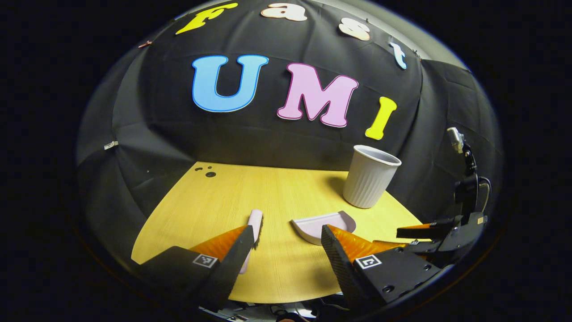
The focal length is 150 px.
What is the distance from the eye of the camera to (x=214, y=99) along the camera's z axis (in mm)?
476

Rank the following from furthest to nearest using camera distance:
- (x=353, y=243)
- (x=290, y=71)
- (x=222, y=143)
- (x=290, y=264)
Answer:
1. (x=222, y=143)
2. (x=290, y=71)
3. (x=290, y=264)
4. (x=353, y=243)

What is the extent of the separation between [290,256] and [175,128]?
0.783 metres

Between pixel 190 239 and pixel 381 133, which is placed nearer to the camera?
pixel 190 239

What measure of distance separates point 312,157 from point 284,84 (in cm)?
43.8

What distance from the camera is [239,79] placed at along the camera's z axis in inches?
17.55

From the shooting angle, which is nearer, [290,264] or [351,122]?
[290,264]

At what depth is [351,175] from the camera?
550 mm

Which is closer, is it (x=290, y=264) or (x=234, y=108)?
(x=290, y=264)

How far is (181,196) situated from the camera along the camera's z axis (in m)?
0.455

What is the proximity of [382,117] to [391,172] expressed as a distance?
383 mm

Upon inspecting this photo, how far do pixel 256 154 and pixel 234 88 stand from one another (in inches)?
14.79

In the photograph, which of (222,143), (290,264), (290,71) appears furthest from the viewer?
(222,143)

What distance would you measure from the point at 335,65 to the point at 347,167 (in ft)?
2.131

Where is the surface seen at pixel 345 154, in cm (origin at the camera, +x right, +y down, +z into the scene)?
(33.2, -6.1, 75.0)

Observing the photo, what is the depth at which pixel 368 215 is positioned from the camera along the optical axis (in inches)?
19.13

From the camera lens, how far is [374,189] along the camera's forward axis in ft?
1.558

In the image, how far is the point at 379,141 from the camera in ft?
2.259

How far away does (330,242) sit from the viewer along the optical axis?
0.112m

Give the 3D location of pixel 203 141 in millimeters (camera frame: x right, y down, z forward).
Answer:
(-423, -126, 636)

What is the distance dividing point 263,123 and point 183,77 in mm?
465

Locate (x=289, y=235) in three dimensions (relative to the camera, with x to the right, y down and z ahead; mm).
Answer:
(10, 247, 387)

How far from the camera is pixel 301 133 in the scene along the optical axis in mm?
654
